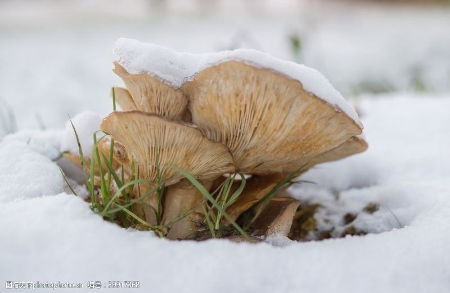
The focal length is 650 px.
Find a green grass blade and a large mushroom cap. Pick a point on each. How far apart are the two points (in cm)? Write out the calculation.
Green grass blade: pixel (210, 198), depth ≈ 33.7 cm
Large mushroom cap: pixel (264, 116), depth ≈ 34.3 cm
Gap across the image ≈ 5.2 cm
Depth gap = 34.3 − 33.7 = 0.6 cm
Distance = √(gap across the image² + depth gap²) = √(5.2² + 0.6²) = 5.2 cm
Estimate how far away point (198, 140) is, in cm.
34.1
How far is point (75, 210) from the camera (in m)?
0.331
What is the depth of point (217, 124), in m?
0.354
